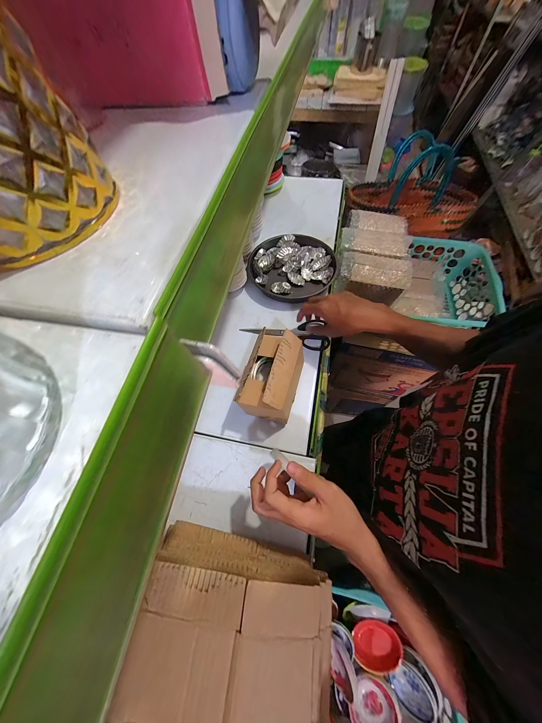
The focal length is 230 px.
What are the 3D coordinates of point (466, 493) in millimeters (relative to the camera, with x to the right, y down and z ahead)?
(182, 123, 215)

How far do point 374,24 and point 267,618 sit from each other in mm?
2565

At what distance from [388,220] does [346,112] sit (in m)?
1.627

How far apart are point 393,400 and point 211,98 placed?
1.147 m

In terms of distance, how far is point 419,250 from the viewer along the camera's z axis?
2.495ft

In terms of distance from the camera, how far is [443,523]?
230 millimetres

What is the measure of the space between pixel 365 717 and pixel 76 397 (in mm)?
796

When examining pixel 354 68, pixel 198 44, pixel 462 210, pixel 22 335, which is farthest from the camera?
pixel 354 68

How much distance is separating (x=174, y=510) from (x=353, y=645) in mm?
482

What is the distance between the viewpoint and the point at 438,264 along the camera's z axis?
2.517ft

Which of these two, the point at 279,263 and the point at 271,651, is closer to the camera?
the point at 271,651

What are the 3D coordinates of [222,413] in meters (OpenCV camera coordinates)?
(-0.095, 0.102, 0.451)

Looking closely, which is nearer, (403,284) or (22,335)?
(22,335)

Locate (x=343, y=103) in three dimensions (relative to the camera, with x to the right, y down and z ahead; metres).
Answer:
(0.497, -1.758, 1.576)

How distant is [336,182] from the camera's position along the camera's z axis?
2.450ft

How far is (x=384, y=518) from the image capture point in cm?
32.8

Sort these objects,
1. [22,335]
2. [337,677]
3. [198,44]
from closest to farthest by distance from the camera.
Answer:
[22,335] → [198,44] → [337,677]

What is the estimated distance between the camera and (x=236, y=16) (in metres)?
0.160

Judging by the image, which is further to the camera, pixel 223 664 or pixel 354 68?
pixel 354 68

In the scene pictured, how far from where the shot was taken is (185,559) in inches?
11.05

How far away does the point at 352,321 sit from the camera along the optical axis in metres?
0.382

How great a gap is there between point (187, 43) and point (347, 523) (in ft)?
1.471

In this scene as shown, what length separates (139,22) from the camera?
0.169 m
